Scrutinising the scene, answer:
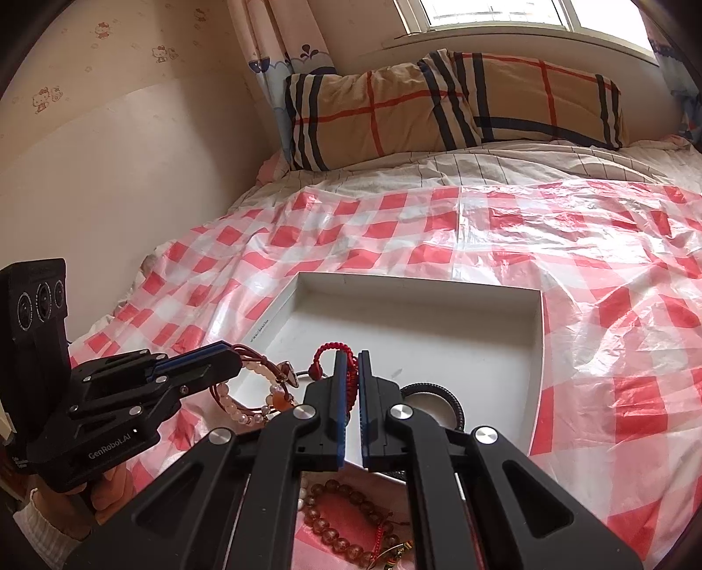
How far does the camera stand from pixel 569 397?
0.463ft

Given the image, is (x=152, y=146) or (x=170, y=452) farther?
(x=152, y=146)

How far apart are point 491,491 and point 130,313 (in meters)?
0.715

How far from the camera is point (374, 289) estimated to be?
0.299m

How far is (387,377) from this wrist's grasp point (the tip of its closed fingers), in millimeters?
120

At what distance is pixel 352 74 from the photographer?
720 mm

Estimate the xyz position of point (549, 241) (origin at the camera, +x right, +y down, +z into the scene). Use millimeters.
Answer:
(278, -75, 301)

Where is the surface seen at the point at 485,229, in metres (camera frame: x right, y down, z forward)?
(0.204, -0.099, 0.371)

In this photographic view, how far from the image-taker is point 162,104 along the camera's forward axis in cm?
61.3

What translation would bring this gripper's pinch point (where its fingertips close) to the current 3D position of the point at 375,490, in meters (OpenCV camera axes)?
(0.016, 0.112, 0.034)

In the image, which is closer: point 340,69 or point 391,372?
point 391,372

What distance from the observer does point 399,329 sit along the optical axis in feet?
0.897

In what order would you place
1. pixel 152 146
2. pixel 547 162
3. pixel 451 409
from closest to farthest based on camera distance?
pixel 451 409 < pixel 547 162 < pixel 152 146

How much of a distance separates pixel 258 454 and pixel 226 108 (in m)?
1.286

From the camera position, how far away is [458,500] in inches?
1.72

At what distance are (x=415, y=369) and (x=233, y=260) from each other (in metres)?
0.453

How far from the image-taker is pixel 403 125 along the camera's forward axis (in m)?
0.680

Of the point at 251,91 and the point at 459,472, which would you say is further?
the point at 251,91

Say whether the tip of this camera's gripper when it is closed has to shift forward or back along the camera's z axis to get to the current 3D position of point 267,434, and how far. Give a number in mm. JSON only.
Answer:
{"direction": "back", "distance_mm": 61}

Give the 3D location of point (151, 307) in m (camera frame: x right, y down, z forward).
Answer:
(-0.447, 0.029, 0.476)

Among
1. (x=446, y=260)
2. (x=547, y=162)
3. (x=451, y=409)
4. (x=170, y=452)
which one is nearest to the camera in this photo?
(x=451, y=409)

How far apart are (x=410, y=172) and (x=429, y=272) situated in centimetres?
43.6

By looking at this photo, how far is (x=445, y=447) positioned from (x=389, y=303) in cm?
23.9

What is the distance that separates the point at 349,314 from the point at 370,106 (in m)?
0.716

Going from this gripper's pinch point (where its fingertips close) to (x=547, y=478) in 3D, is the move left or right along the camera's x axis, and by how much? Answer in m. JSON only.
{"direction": "right", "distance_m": 0.050}

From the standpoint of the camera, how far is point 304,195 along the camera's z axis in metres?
0.627

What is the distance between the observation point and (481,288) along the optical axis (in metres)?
0.234
